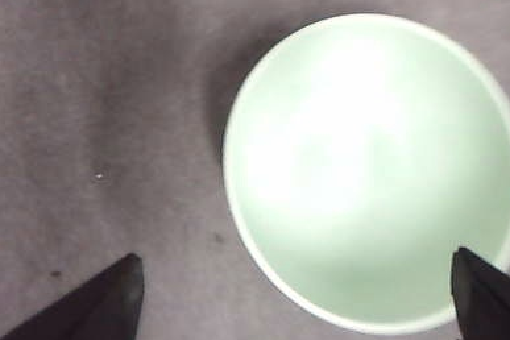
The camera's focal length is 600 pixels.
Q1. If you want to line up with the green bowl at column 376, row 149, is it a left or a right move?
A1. Right

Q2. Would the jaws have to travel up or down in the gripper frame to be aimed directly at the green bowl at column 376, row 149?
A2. Down

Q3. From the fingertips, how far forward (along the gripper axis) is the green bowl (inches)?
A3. 7.0 inches

